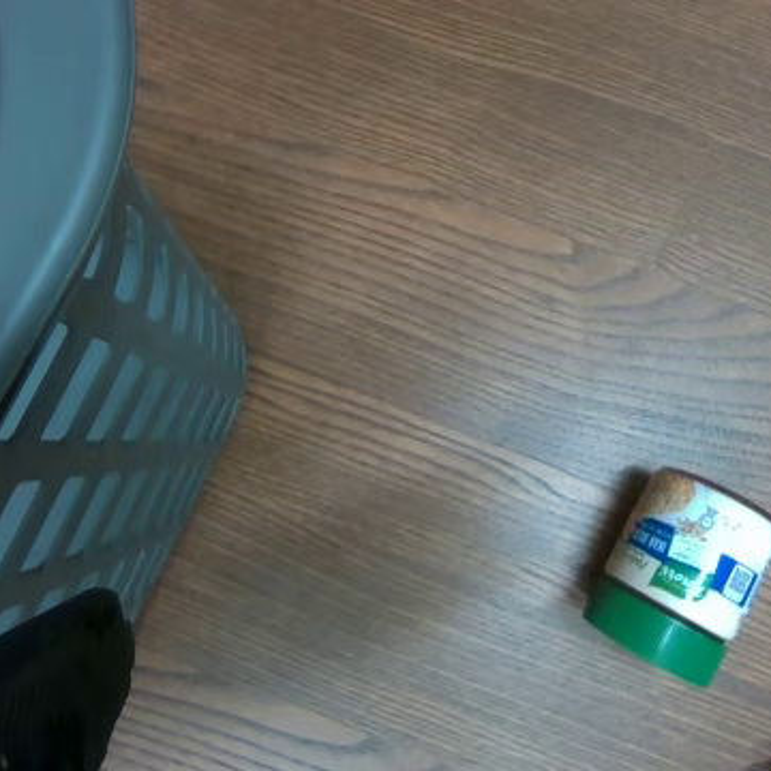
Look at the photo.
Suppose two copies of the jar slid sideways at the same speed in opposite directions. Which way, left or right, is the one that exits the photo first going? right
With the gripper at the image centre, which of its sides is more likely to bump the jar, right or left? right
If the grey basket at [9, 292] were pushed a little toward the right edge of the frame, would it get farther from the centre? no
